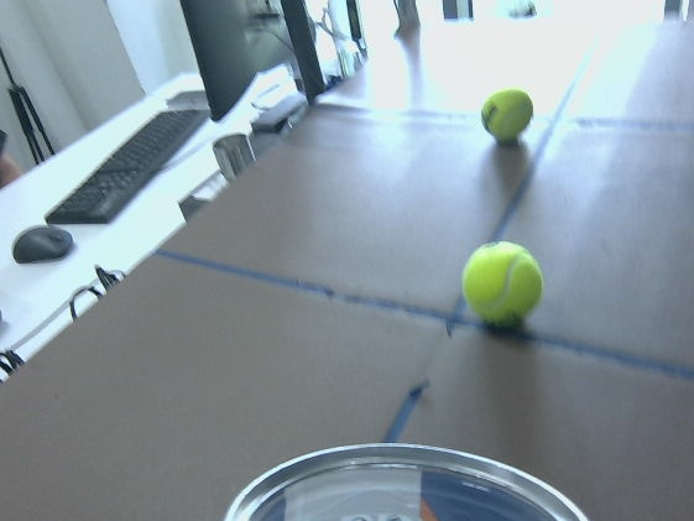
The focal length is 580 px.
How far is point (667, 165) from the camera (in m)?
0.67
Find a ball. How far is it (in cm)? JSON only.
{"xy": [502, 279], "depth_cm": 47.9}
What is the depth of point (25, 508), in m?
0.46
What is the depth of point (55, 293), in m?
0.89
